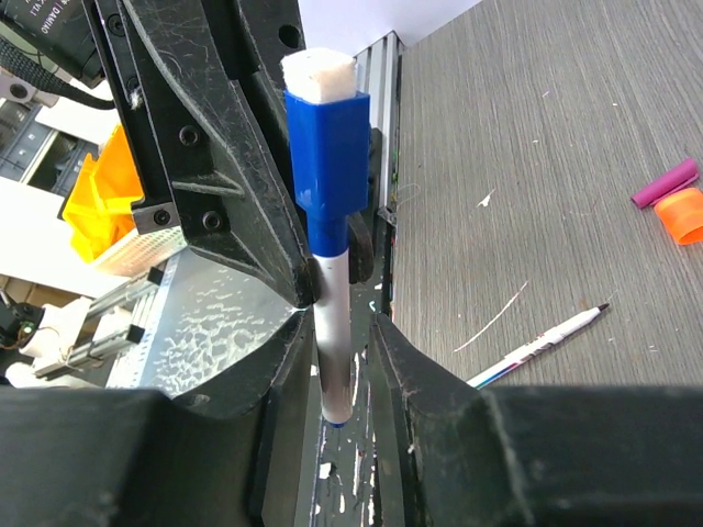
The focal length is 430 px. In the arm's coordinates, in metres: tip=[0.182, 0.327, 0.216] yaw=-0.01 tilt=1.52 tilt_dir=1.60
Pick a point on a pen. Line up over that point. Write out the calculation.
Pen: at (567, 328)
Going straight down, the gripper lands at: (339, 320)
Gap right in the image ≈ 0.046 m
Gap up in the image ≈ 0.066 m
Image right, in the arm's axes = (cos(yaw), sin(yaw)) = (cos(-0.01), sin(-0.01)) = (1.000, -0.010)
Image up, in the arm's axes = (-sin(yaw), cos(yaw)) = (0.010, 1.000)
Move = gap right × image right + gap up × image up = 0.046 × (1.000, -0.010) + 0.066 × (0.010, 1.000) = (0.047, 0.066) m
New position = tip + move = (0.182, 0.327) + (0.047, 0.066) = (0.229, 0.393) m
Distance to move = √(0.047² + 0.066²) = 0.081 m
Lined up before the move (within 0.02 m)? 0.081 ≥ 0.02, so no
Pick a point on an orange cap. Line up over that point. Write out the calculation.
Orange cap: at (679, 211)
Going straight down, the gripper lands at: (339, 320)
Gap right in the image ≈ 0.133 m
Gap up in the image ≈ 0.117 m
Image right, in the arm's axes = (cos(yaw), sin(yaw)) = (cos(-0.01), sin(-0.01)) = (1.000, -0.010)
Image up, in the arm's axes = (-sin(yaw), cos(yaw)) = (0.010, 1.000)
Move = gap right × image right + gap up × image up = 0.133 × (1.000, -0.010) + 0.117 × (0.010, 1.000) = (0.134, 0.116) m
New position = tip + move = (0.182, 0.327) + (0.134, 0.116) = (0.316, 0.443) m
Distance to move = √(0.134² + 0.116²) = 0.177 m
Lined up before the move (within 0.02 m)? 0.177 ≥ 0.02, so no
